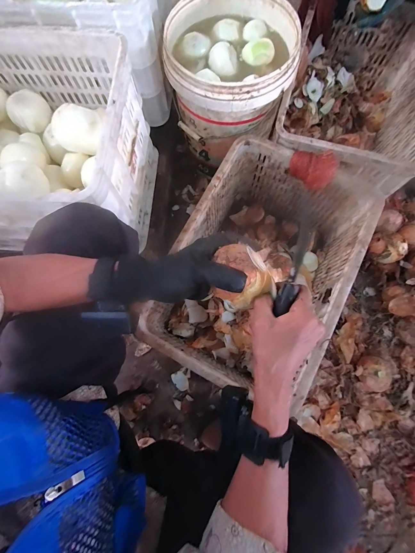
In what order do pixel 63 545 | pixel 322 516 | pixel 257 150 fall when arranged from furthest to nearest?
pixel 257 150 > pixel 322 516 > pixel 63 545

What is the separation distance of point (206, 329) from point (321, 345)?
316mm

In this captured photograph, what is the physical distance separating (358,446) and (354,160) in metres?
0.724

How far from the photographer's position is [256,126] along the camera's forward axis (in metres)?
0.634

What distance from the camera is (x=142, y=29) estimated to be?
513 millimetres

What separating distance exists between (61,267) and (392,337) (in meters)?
0.837

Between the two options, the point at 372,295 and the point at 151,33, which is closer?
the point at 151,33

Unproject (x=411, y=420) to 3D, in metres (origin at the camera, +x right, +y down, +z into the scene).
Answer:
(0.530, 0.375, 0.645)

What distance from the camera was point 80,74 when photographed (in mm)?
528

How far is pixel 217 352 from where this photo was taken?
25.14 inches

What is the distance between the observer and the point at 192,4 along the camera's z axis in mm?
581

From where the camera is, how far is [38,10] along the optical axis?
1.585ft

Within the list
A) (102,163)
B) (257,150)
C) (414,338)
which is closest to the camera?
(102,163)

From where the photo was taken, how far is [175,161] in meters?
0.824

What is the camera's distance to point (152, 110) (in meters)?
0.686

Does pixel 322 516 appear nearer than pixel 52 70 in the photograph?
Yes

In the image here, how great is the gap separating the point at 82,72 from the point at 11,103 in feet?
0.588

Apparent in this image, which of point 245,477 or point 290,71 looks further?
point 290,71

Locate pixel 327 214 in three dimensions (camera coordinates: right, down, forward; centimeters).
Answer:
(32.8, -16.9, 67.7)

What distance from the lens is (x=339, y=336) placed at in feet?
2.321

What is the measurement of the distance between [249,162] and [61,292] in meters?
0.553

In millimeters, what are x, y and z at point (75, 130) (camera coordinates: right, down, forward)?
(-269, -298, 504)

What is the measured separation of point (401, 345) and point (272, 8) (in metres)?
0.909
